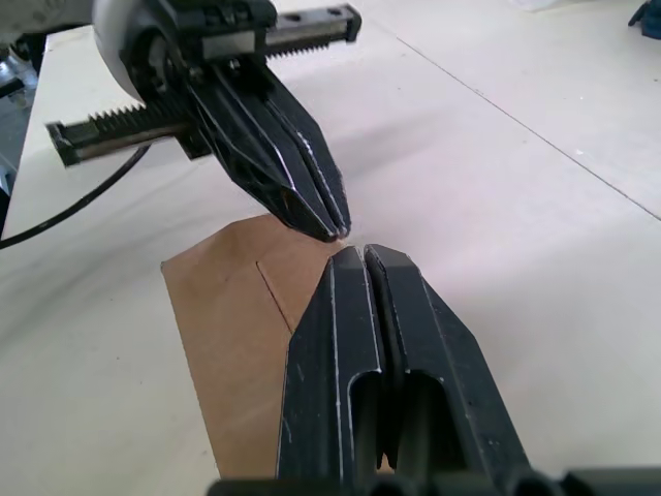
Query: What's the depth to point x=220, y=359?
Result: 130 millimeters or so.
Query: What's the depth to point x=288, y=249?
Result: 140 millimeters or so.
Query: What's the depth to point x=180, y=259?
Result: 156 millimeters or so.
Query: What's the depth to point x=525, y=18?
Result: 413 millimeters or so.
